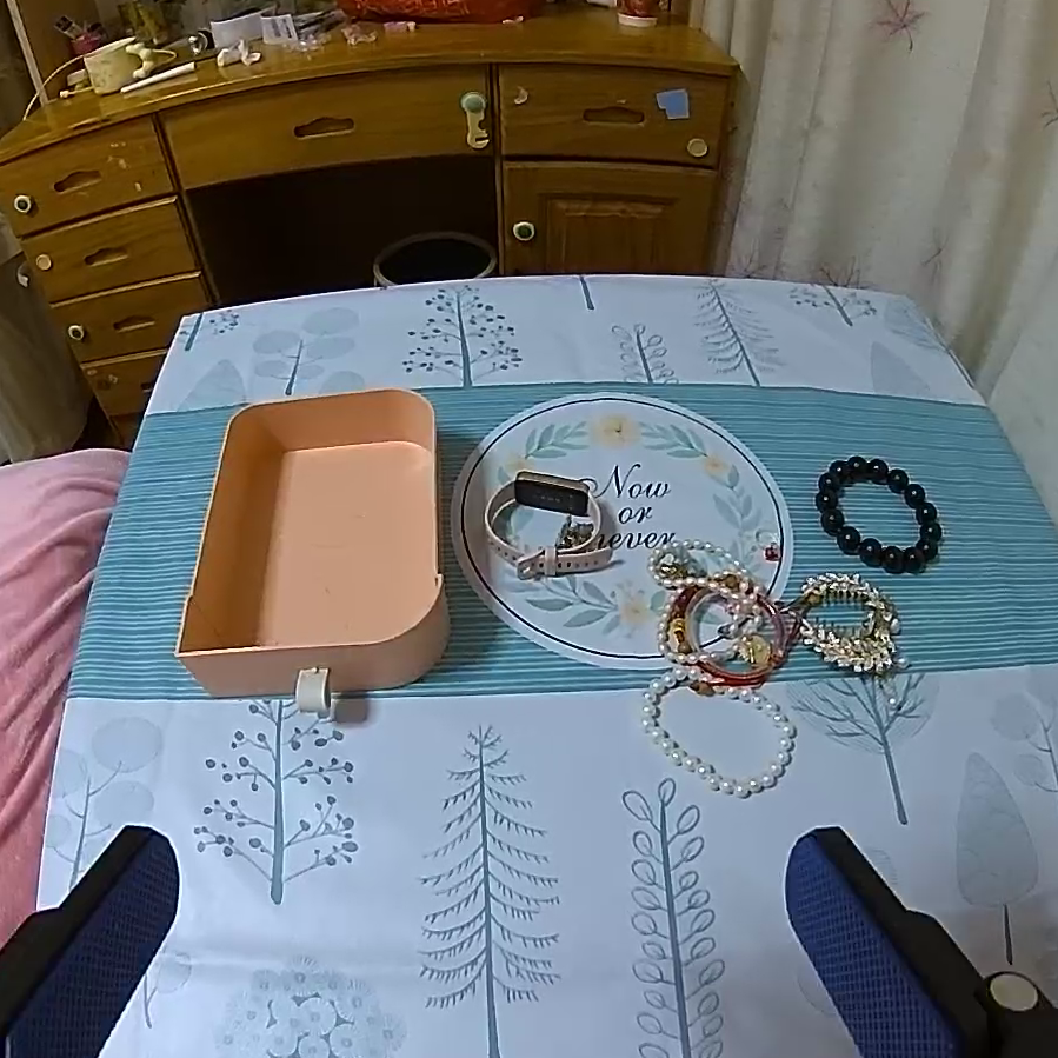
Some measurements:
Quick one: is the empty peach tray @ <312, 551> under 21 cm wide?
yes
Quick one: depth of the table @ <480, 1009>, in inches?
roughly 11 in
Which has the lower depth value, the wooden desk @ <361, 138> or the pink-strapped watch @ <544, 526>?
the pink-strapped watch
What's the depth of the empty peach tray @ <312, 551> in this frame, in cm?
roughly 41 cm
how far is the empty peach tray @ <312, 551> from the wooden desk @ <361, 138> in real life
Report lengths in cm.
roughly 81 cm
